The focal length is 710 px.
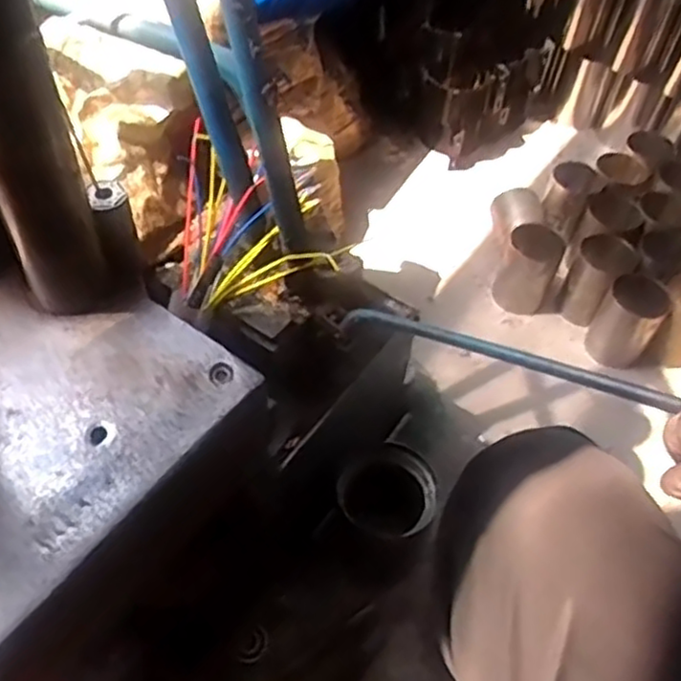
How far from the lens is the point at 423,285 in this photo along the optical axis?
1.251 metres

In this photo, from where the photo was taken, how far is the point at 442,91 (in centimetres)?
136.7

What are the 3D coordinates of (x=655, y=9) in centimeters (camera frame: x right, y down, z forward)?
(61.9, -65.1, 139.4)

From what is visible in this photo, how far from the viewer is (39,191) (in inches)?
19.98

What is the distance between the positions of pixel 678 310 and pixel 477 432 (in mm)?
358

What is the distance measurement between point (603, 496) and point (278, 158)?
400 mm

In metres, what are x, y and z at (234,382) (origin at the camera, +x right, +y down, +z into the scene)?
(-0.084, 0.033, 0.566)

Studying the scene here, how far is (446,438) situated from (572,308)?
36.1cm

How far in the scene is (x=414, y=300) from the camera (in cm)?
124.9

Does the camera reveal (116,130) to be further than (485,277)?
No

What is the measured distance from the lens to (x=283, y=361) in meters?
0.722

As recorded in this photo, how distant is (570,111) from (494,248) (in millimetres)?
525

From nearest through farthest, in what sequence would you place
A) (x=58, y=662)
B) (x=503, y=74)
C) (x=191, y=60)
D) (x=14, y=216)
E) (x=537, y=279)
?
(x=14, y=216) → (x=191, y=60) → (x=58, y=662) → (x=537, y=279) → (x=503, y=74)

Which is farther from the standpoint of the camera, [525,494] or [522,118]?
[522,118]

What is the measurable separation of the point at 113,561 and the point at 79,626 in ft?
0.241

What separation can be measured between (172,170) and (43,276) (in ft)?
0.889

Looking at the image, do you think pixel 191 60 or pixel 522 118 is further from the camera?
pixel 522 118

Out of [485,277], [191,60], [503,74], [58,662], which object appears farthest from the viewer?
[503,74]

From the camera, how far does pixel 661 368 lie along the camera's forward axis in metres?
1.157

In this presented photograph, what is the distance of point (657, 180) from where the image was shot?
1268mm

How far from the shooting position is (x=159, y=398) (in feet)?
1.811

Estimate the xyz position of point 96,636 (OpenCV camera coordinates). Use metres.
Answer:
(-0.265, 0.321, 0.769)

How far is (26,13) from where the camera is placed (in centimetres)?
42.5
